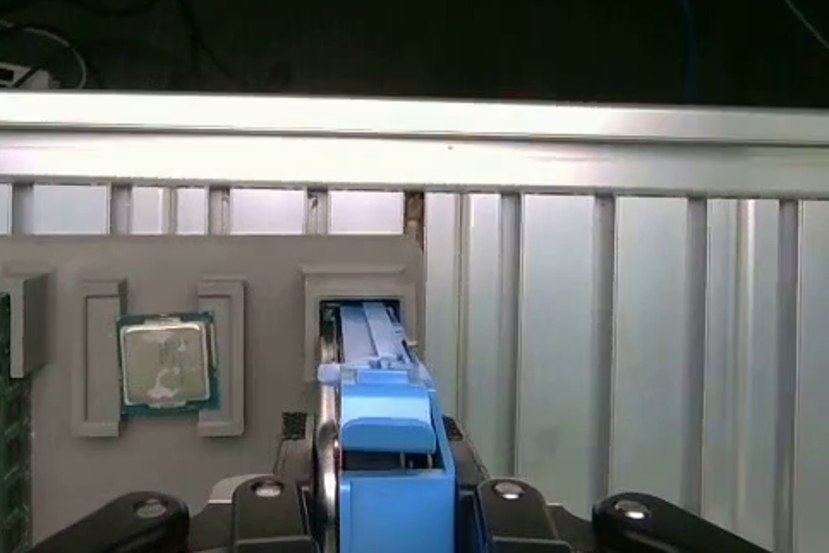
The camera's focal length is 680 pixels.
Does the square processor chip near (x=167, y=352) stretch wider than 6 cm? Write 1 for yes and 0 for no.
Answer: 0
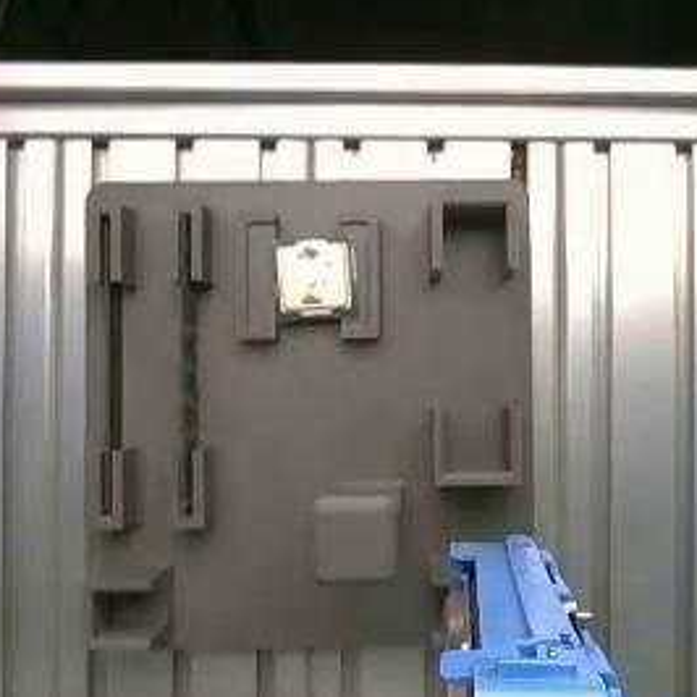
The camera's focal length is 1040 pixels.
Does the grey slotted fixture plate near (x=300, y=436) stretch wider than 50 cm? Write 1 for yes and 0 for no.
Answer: 0
